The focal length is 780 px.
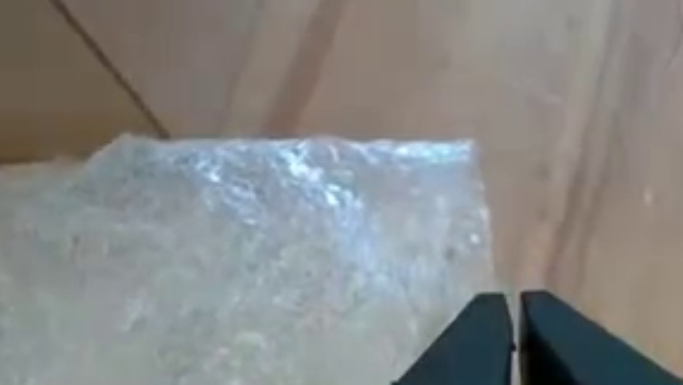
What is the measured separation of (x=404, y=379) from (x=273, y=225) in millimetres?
177

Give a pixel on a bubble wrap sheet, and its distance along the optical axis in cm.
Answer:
[13,292], 26.1 cm

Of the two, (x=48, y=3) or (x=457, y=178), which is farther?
(x=457, y=178)

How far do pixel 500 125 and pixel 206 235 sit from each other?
10.2 centimetres

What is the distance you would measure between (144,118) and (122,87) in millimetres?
20

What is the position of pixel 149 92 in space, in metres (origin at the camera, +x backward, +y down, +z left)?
(-0.245, -0.031, 0.058)

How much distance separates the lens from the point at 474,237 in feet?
0.781

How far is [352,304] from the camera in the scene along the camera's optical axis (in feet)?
0.776

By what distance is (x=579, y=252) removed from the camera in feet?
0.749

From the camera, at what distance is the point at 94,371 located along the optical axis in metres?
0.244

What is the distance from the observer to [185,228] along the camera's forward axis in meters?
0.258

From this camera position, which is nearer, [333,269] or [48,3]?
[48,3]

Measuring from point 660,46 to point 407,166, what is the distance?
0.315 feet

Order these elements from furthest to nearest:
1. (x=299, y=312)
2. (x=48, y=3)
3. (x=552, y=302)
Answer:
(x=299, y=312) → (x=48, y=3) → (x=552, y=302)

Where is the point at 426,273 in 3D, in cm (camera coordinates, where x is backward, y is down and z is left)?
(-23.6, 2.5, -2.7)

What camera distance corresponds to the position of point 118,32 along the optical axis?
0.221 m

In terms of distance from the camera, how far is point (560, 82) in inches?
10.07

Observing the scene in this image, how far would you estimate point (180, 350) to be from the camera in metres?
0.242
